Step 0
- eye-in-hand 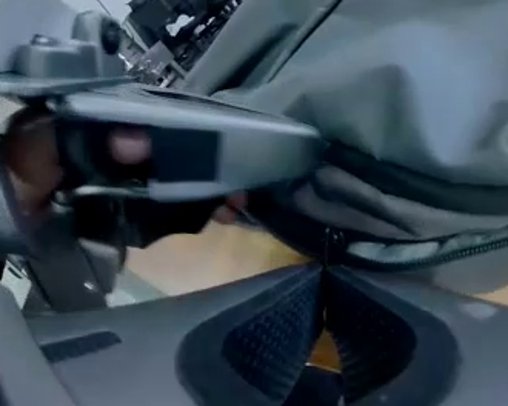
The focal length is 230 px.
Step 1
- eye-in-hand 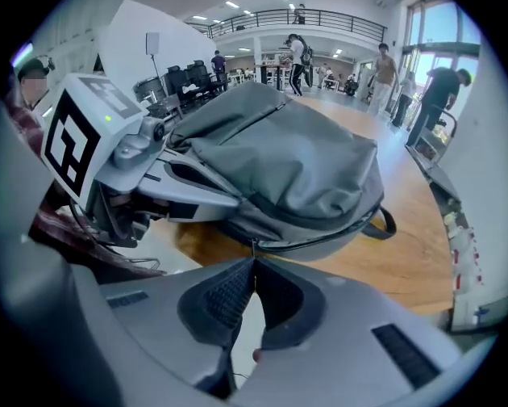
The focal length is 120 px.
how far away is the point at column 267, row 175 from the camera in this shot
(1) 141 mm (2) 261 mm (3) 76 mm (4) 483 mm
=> (1)
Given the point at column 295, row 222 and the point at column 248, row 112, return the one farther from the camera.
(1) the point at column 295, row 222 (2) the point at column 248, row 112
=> (2)
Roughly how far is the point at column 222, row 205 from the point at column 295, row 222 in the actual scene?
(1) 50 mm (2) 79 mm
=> (2)
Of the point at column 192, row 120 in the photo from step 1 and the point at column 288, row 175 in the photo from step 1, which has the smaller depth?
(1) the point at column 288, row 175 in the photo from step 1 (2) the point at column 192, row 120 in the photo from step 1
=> (1)
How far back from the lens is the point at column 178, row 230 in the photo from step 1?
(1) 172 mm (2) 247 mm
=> (1)
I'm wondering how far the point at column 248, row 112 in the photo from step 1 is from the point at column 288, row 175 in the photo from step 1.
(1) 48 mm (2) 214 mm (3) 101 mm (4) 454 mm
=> (2)
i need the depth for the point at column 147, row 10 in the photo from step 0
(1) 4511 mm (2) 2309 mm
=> (2)
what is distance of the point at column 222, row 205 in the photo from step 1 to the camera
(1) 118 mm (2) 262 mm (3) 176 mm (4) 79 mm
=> (1)
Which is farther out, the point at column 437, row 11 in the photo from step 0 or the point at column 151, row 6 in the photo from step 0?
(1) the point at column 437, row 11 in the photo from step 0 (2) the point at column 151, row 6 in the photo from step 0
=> (2)
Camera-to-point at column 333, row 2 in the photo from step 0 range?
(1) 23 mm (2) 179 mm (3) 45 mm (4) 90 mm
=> (2)
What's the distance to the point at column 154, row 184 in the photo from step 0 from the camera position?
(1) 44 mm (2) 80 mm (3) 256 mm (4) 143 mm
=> (2)
